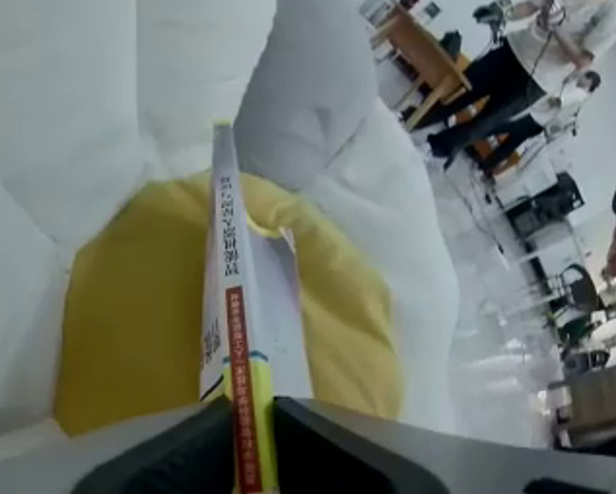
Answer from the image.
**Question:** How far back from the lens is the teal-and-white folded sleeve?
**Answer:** Not visible

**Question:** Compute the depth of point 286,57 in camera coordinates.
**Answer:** Around 332 mm

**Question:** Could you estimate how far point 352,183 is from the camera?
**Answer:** Around 447 mm

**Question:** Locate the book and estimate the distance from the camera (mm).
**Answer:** 232,286, 118 mm

